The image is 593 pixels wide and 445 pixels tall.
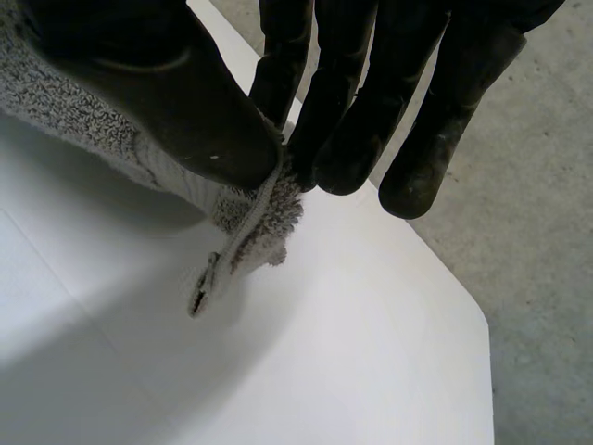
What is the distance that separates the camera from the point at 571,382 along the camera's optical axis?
610 millimetres

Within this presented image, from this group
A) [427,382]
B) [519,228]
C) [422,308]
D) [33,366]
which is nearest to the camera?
[33,366]

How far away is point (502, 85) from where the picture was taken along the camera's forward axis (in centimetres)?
53.5

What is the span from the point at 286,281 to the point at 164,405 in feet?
0.520

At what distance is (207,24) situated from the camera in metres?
0.604

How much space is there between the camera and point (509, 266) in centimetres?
60.2

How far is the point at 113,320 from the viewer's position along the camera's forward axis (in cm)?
21.5

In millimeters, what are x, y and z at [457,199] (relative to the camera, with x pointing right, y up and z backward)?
(274, 33, -608)

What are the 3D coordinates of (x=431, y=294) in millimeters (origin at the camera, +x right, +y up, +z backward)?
(201, -109, -529)

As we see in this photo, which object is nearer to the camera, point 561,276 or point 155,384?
point 155,384

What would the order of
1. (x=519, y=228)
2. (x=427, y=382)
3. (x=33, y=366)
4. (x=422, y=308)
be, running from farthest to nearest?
(x=519, y=228) > (x=422, y=308) > (x=427, y=382) > (x=33, y=366)

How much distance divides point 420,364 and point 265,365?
212 millimetres

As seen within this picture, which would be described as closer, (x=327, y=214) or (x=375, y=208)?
(x=327, y=214)

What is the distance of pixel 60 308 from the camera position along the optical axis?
0.201 meters

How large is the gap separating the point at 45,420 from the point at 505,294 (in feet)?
2.152

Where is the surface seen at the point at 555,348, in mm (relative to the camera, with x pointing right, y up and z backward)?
(440, -216, -606)

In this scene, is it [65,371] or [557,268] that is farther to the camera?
[557,268]

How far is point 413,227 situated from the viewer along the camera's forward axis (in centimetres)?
65.6

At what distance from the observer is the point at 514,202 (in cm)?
57.2

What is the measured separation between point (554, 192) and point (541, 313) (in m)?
0.207

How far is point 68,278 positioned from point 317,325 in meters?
0.200

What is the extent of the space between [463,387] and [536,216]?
301mm

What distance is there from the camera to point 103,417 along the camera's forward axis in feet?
0.602
